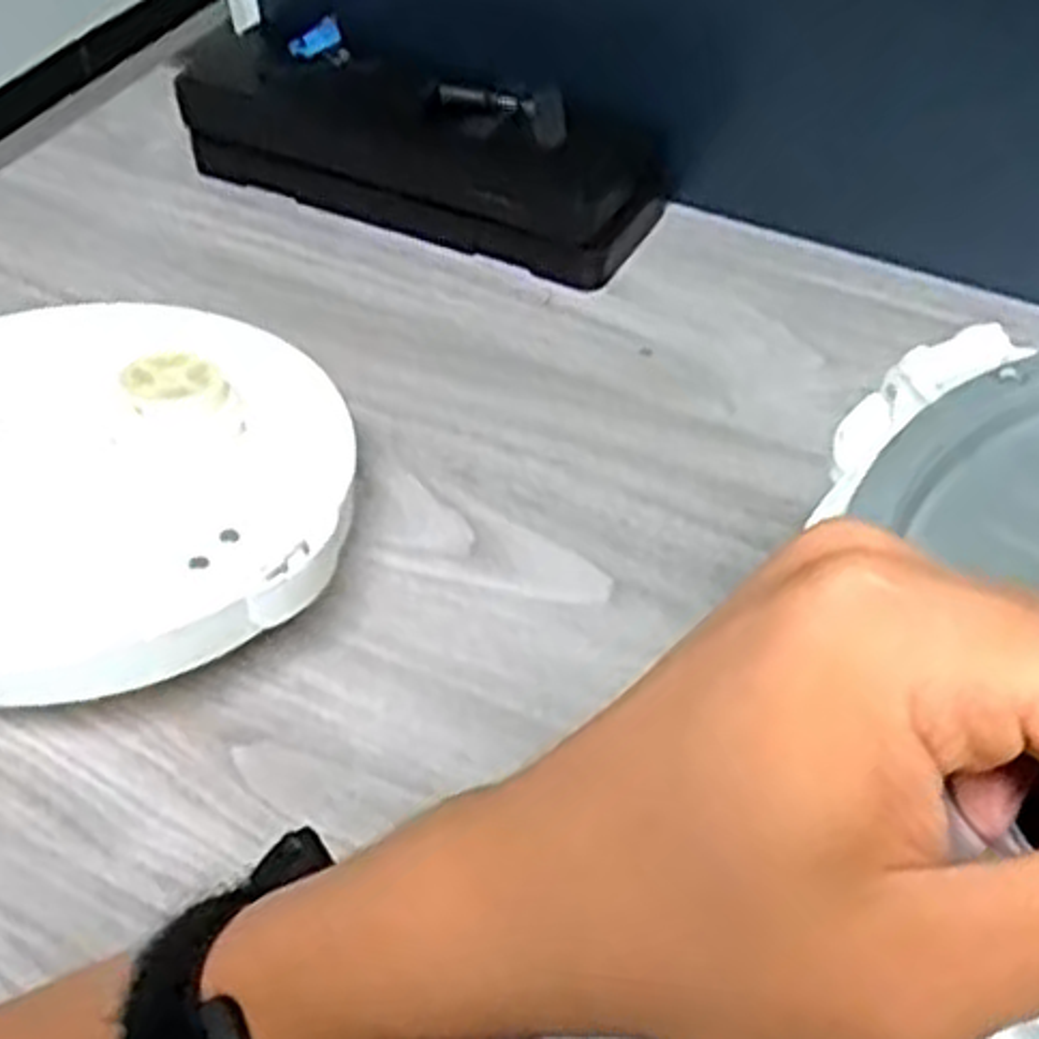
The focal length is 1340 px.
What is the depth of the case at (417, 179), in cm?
66.8
